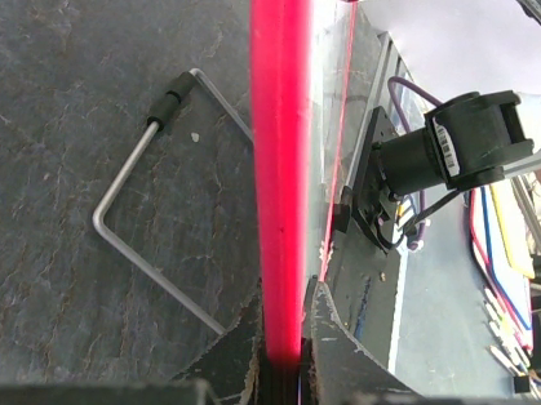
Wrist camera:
Q1. Find the depth of pixel x=366, y=370. A rough figure will do.
A1. Around 82 mm.

Q2. Tell me the distance between the camera and pixel x=233, y=245. A rough figure will do.
A2. That's 325 mm.

Q3. From pixel x=366, y=370, how far is pixel x=350, y=341? A rough figure will do.
A3. 16 mm

Q4. Guess how far pixel x=288, y=396 is from the lens. A rough figure will do.
A4. 97 mm from the camera.

Q5. What's the camera depth reading for pixel x=350, y=341? A rough figure will do.
A5. 97 mm, roughly.

Q6. Pixel x=162, y=274 vs pixel x=478, y=58, which is nearer the lens?
A6. Pixel x=162, y=274, I think.

Q7. What is the distance between the camera and pixel x=123, y=254? A rough figure will do.
A7. Looks like 254 mm.

